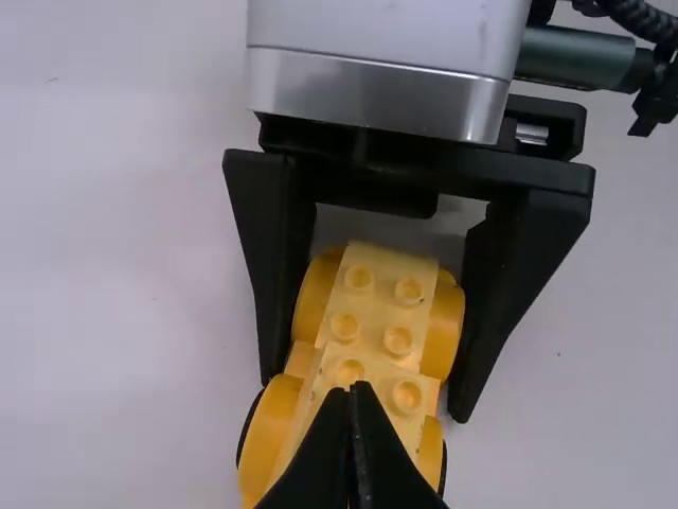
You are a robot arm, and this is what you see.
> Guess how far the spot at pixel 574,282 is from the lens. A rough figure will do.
18 centimeters.
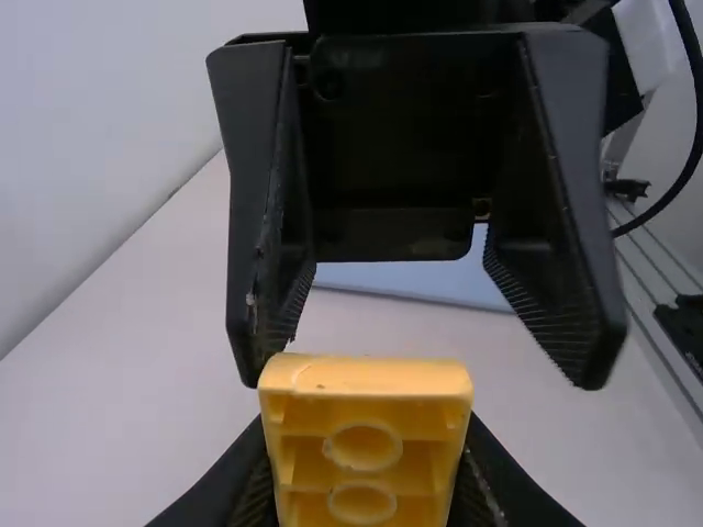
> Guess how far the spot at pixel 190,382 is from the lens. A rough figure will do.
40 centimeters.
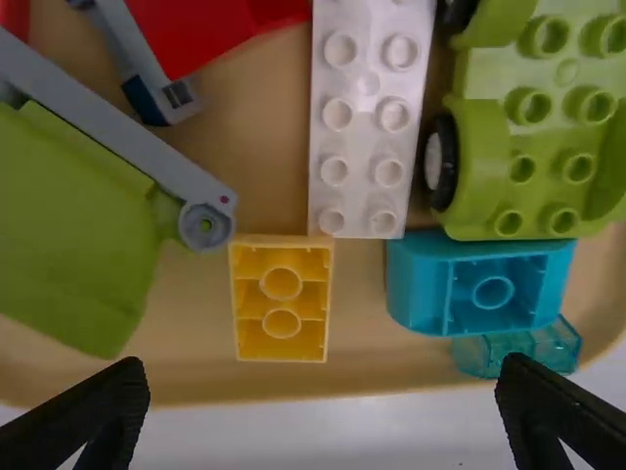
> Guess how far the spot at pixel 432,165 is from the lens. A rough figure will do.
11 centimeters.
